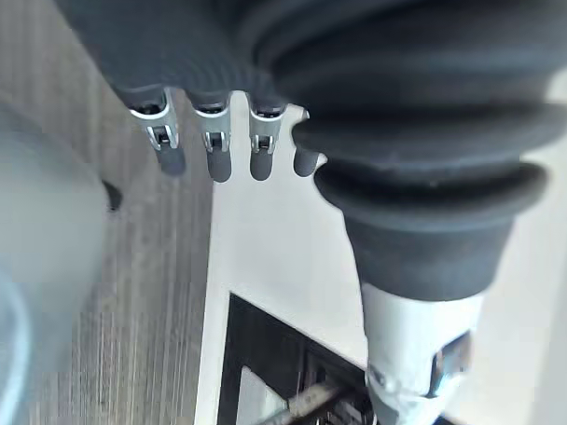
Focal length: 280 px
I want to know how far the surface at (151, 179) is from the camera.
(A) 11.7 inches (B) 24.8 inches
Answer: B
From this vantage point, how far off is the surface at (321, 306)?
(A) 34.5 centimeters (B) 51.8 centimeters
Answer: B
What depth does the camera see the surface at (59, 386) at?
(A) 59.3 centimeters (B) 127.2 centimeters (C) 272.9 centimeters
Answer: A
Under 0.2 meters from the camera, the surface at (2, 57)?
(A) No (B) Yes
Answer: A
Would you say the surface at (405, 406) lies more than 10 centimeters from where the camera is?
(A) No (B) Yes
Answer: A
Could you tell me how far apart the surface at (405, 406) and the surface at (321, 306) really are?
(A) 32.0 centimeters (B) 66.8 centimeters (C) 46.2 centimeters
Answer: C
